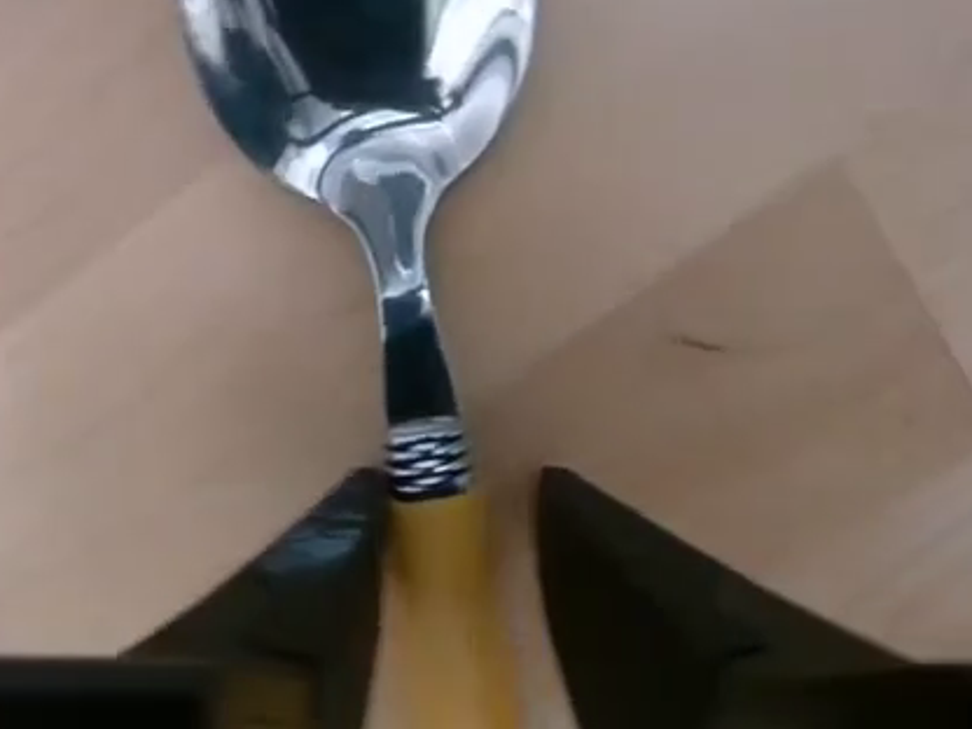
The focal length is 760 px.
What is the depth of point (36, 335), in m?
0.083
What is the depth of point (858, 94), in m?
0.077
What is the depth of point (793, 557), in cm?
9.0
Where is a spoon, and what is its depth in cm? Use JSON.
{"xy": [360, 47], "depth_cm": 8.5}
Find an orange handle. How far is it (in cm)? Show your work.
Pixel: (454, 664)
Edge pixels: (397, 656), (508, 642)
Size in pixels = √((508 - 397)² + (656 - 642)²) = 112 px
Real size ≈ 1.4 cm
Depth = focal length × real size / size in pixels = 760 × 1.4 / 112 = 9.5 cm
